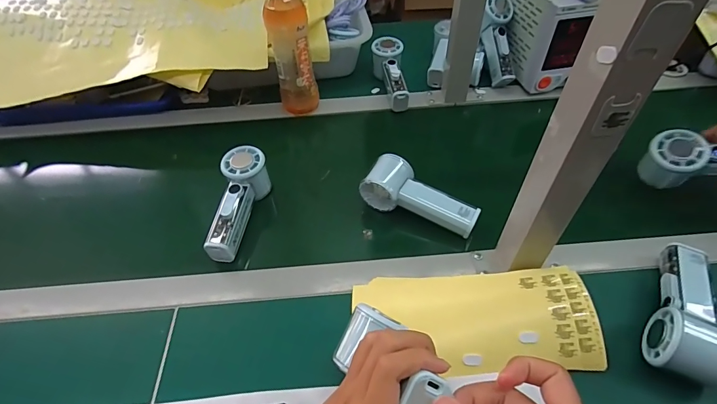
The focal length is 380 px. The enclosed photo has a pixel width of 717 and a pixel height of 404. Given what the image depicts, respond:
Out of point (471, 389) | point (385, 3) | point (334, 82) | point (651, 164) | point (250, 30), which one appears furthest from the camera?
point (385, 3)

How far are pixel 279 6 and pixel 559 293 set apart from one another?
1.641 ft

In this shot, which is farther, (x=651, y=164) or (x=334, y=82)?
(x=334, y=82)

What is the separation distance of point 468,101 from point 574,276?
1.183 ft

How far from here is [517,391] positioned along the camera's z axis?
0.245 m

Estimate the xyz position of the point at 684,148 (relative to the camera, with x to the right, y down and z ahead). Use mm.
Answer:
(392, -64, 453)

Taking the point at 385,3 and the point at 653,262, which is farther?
the point at 385,3

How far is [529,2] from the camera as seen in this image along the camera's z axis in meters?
0.613

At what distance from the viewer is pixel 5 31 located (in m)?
0.626

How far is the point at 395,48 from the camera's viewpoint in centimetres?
67.2

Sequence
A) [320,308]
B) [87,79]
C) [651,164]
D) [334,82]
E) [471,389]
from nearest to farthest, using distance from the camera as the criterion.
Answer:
[471,389] < [320,308] < [651,164] < [87,79] < [334,82]

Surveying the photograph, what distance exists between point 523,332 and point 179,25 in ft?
2.213

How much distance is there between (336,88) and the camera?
73.7cm

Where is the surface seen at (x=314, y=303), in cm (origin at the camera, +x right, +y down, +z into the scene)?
(-4.9, 11.5, 42.6)

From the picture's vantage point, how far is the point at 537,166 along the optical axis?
34.5 cm

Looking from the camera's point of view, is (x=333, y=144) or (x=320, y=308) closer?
(x=320, y=308)

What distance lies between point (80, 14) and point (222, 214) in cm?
48.9

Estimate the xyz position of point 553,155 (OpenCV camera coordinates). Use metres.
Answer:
(0.163, -0.039, 0.315)

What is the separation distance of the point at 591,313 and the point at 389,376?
0.254 metres

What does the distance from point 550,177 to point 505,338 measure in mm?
165

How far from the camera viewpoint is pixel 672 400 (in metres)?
0.379

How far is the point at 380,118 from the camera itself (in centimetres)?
74.6

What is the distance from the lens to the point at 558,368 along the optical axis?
236 mm
